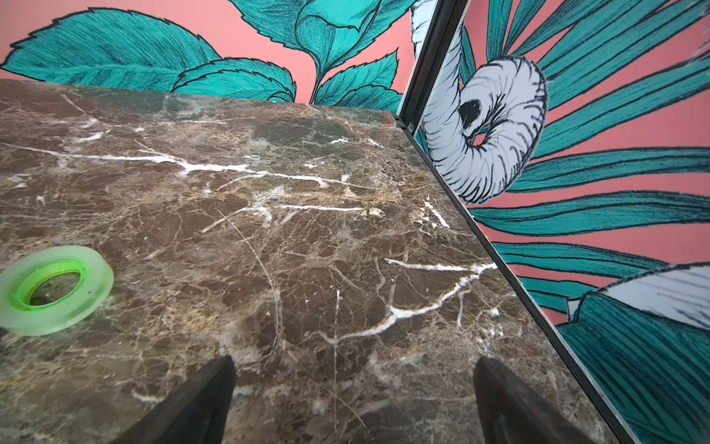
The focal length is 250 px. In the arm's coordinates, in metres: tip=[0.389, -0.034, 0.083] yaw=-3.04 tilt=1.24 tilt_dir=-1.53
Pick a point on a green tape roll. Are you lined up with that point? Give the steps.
Green tape roll: at (94, 275)
Spot straight below the gripper: (327, 413)
Offset right in the picture ~ -0.152 m
Offset up in the picture ~ 0.061 m
Picture right, in the arm's axes = (cos(yaw), sin(yaw)) = (cos(-3.04), sin(-3.04)) = (-0.995, -0.101)
Picture up, in the arm's axes = (-sin(yaw), cos(yaw)) = (0.101, -0.995)
Move = offset right * picture right + offset up * picture up = -0.152 * (-0.995, -0.101) + 0.061 * (0.101, -0.995) = (0.157, -0.045) m
New position = tip + move = (0.389, -0.034) + (0.157, -0.045) = (0.546, -0.079) m
Length of the move = sqrt(0.157**2 + (-0.045)**2) = 0.163 m
Lined up (within 0.02 m)? 0.163 >= 0.02, so no
